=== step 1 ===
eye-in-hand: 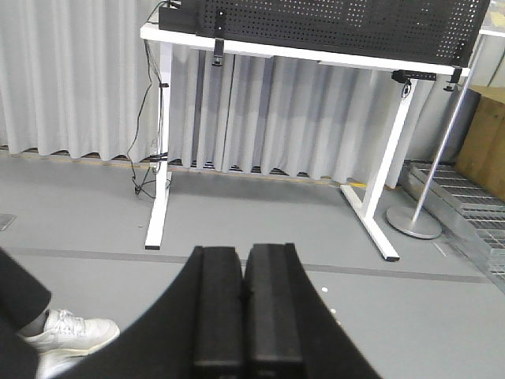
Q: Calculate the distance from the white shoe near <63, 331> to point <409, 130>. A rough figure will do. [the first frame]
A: 6 feet.
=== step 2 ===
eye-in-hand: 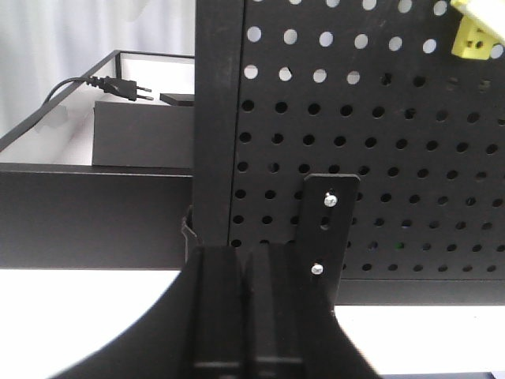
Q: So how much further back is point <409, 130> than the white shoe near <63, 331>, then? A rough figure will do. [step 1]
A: 4 feet.
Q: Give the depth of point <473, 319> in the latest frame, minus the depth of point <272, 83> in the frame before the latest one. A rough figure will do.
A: -6 feet.
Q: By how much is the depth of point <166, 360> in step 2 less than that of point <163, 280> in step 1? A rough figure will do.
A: 4 feet.
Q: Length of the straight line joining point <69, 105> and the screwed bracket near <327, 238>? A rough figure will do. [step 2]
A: 1 foot.
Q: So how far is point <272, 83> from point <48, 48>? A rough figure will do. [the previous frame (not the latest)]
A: 4 feet.
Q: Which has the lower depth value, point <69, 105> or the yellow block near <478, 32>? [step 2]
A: The yellow block near <478, 32>.
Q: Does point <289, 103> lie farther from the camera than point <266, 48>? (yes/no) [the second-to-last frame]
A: Yes.
